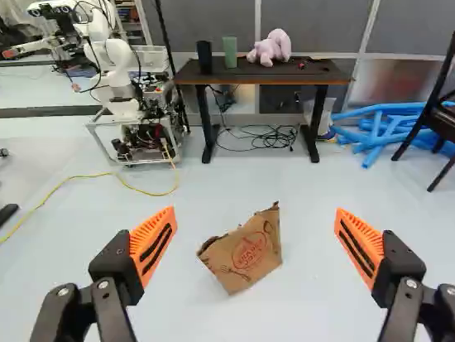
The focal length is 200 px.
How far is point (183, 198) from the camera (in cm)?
129.2
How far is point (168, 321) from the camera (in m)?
0.794
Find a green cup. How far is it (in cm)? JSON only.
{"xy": [230, 50], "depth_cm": 125.7}
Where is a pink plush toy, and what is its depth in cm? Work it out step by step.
Location: (271, 47)
Opposite edges: (259, 60), (289, 39)
Size in pixels = sqrt((289 - 259)^2 + (60 - 39)^2) = 37 px
Actual size: about 25.8 cm
Depth = focal length * actual size / size in pixels = 200 * 25.8 / 37 = 139.5 cm
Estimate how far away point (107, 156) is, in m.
1.378
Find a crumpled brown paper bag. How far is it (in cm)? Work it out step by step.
Location: (249, 252)
Opposite edges: (212, 272), (279, 235)
Size in pixels = sqrt((279 - 212)^2 + (272 - 235)^2) = 77 px
Actual size: about 32.2 cm
Depth = focal length * actual size / size in pixels = 200 * 32.2 / 77 = 83.6 cm
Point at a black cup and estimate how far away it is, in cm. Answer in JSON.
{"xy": [204, 56], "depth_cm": 114.4}
